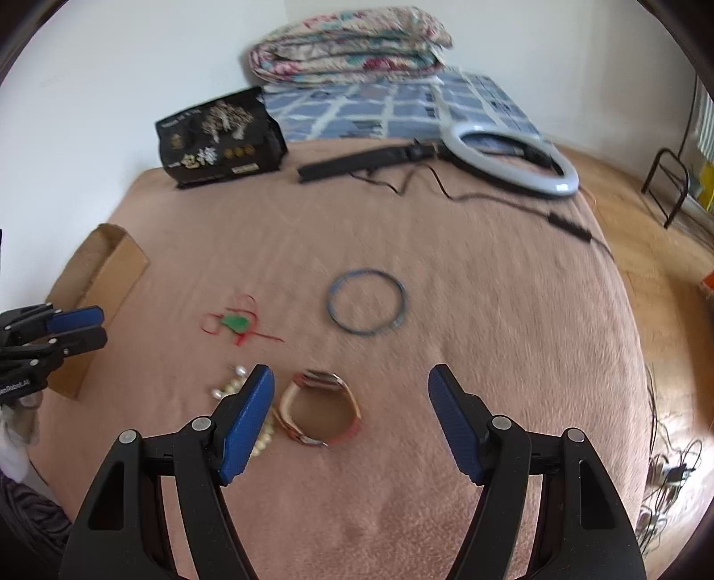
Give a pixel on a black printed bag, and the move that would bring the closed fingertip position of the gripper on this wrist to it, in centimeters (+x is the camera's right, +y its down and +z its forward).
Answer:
(219, 138), offset (-21.7, -29.6, 22.9)

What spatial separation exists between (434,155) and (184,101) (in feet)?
2.541

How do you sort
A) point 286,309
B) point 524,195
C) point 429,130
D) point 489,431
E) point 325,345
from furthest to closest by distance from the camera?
point 429,130, point 524,195, point 286,309, point 325,345, point 489,431

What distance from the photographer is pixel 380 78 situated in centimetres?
75.0

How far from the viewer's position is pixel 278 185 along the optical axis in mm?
377

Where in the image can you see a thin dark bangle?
(366, 301)

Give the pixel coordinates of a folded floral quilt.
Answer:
(348, 40)

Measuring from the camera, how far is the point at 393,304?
0.783 feet

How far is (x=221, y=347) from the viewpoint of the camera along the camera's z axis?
0.234 metres

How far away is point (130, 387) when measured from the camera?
0.711 feet

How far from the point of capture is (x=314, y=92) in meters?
0.747

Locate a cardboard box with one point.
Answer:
(101, 267)

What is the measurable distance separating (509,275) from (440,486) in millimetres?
201

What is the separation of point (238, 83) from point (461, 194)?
0.994 meters

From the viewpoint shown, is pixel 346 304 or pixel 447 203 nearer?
pixel 346 304

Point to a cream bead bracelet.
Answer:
(232,386)

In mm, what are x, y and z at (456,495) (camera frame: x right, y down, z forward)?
(74, 139, 145)

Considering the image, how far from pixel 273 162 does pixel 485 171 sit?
320mm

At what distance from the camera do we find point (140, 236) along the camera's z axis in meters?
0.371

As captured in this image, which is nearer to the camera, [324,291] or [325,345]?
[325,345]

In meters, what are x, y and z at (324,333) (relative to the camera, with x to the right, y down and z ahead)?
(-0.022, 0.031, 0.231)

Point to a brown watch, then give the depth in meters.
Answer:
(319,412), 0.193 meters

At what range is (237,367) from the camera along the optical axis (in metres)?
0.214
